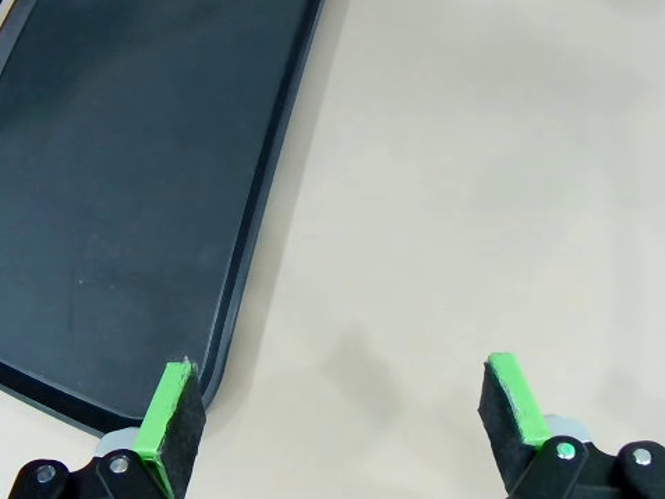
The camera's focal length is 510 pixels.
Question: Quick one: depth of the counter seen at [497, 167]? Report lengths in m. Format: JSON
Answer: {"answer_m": 0.27}

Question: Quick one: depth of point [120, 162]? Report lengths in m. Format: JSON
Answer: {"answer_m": 0.30}

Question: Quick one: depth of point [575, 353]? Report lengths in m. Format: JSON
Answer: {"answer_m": 0.25}

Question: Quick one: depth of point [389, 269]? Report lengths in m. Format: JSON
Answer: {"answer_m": 0.27}

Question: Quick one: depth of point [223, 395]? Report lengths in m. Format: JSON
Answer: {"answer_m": 0.27}

